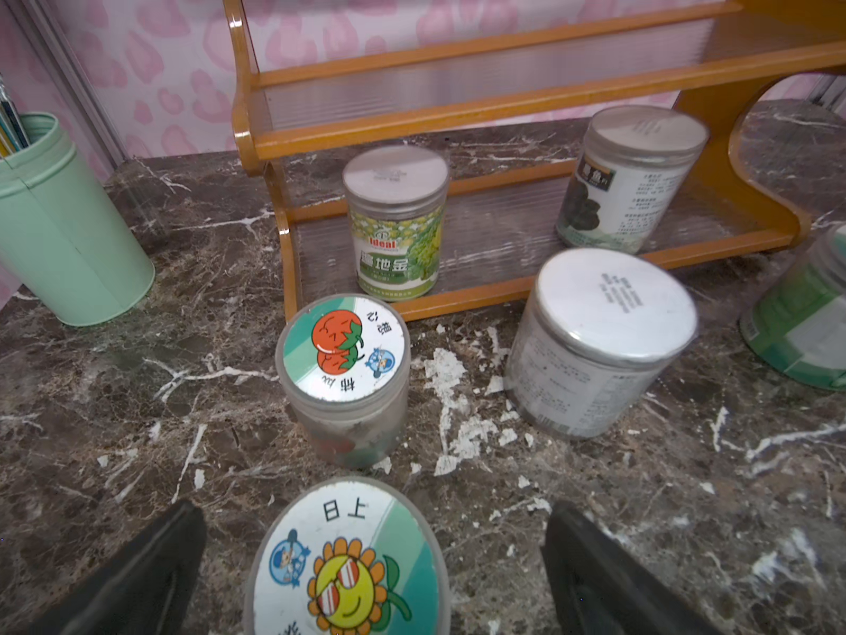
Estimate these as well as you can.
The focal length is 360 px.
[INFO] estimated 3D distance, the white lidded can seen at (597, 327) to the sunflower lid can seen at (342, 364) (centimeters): 14.3
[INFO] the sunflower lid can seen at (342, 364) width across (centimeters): 7.3
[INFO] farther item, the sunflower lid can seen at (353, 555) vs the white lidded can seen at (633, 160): white lidded can
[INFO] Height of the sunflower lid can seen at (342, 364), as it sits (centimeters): 8.7
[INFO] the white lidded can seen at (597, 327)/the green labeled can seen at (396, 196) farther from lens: green labeled can
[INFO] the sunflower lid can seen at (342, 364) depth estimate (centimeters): 20.7
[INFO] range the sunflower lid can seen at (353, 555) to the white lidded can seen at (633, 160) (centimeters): 32.6
